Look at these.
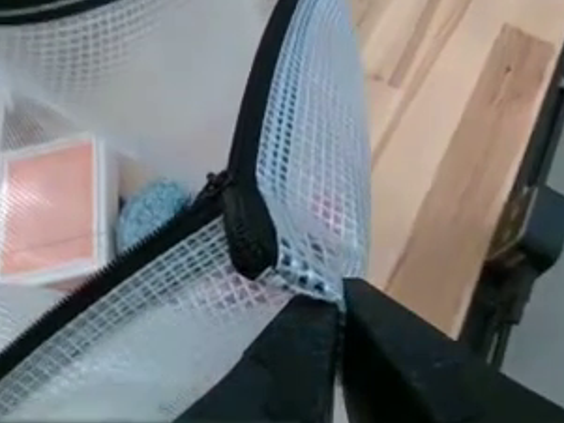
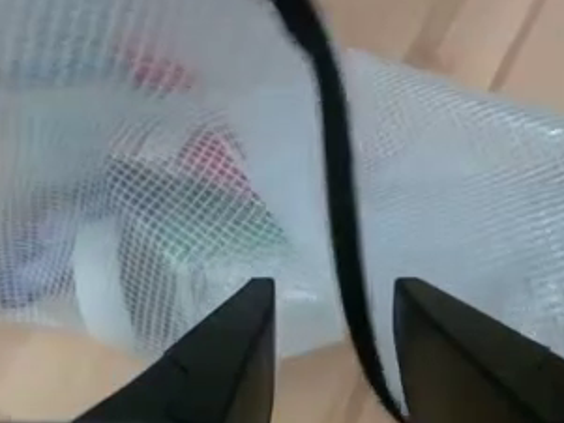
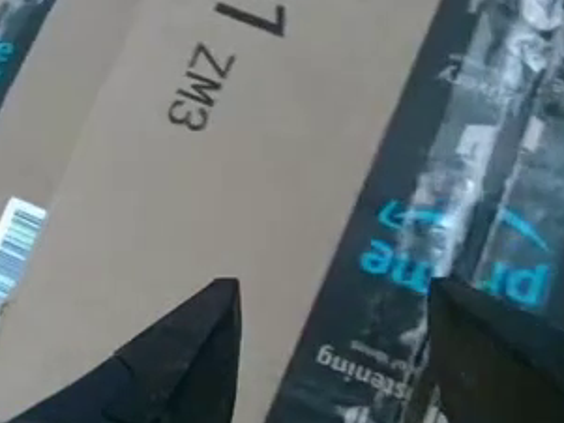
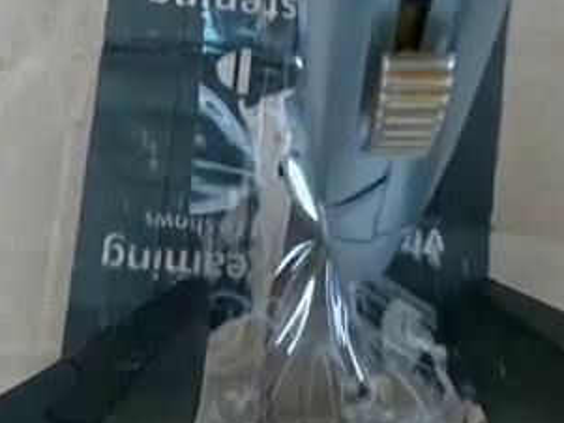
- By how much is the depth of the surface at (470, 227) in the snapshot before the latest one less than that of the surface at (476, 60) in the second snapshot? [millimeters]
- 112 mm
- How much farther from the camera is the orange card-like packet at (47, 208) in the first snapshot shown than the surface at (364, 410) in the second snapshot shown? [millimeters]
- 63 mm
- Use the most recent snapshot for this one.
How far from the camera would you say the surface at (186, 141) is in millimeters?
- 101 mm
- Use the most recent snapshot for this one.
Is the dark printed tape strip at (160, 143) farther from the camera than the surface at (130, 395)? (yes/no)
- yes
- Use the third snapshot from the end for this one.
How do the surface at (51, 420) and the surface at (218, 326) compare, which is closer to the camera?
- the surface at (218, 326)
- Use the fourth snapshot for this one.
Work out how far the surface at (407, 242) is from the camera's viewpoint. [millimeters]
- 102 mm
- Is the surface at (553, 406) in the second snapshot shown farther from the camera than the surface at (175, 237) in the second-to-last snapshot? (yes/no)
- no
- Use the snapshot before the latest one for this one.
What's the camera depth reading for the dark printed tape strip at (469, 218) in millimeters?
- 187 mm
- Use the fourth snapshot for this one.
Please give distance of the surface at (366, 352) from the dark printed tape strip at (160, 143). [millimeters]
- 49 mm
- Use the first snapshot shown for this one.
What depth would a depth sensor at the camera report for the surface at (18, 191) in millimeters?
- 337 mm
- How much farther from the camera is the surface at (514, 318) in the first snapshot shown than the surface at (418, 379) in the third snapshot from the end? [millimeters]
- 236 mm
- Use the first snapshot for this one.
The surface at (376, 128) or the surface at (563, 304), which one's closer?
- the surface at (376, 128)
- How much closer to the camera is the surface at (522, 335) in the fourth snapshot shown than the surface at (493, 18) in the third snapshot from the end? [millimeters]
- 219 mm
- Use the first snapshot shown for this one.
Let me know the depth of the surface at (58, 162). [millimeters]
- 342 mm
